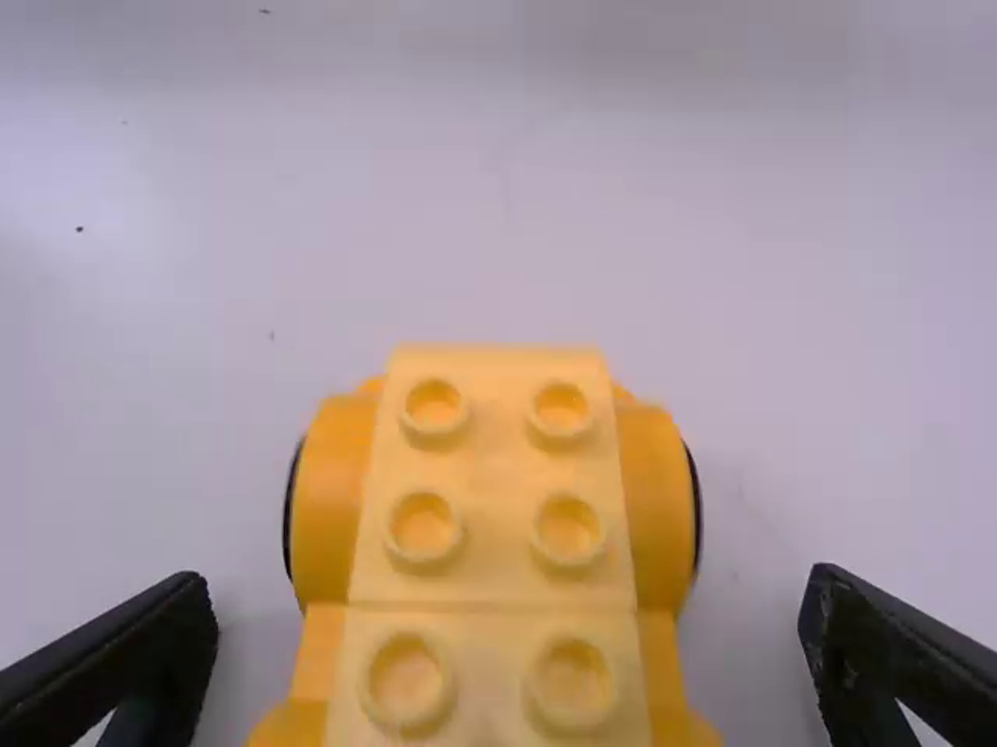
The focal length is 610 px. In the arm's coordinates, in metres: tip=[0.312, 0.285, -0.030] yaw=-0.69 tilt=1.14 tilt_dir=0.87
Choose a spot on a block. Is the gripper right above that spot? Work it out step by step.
Block: at (493, 509)
Going straight down, the gripper lands at: (504, 604)
Error right in the image ≈ -0.002 m
Error up in the image ≈ 0.001 m
Image right, in the arm's axes = (cos(yaw), sin(yaw)) = (cos(-0.69), sin(-0.69)) = (0.771, -0.637)
Image up, in the arm's axes = (-sin(yaw), cos(yaw)) = (0.637, 0.771)
Move = error right × image right + error up × image up = -0.002 × (0.771, -0.637) + 0.001 × (0.637, 0.771) = (-0.001, 0.002) m
Goal = tip + move = (0.312, 0.285) + (-0.001, 0.002) = (0.311, 0.287) m
Distance to move = √((-0.001)² + 0.002²) = 0.002 m
Lined up (within 0.02 m)? 0.002 < 0.02, so yes
